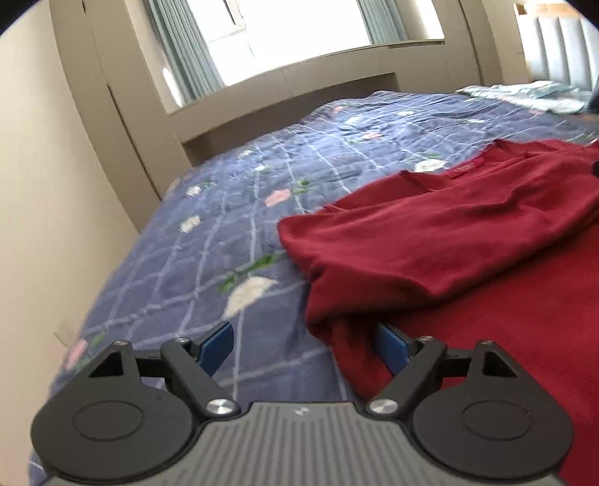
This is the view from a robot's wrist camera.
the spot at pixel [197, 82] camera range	155cm
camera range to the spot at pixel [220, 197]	51cm
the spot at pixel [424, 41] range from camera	125cm
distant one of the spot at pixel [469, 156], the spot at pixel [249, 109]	the spot at pixel [249, 109]
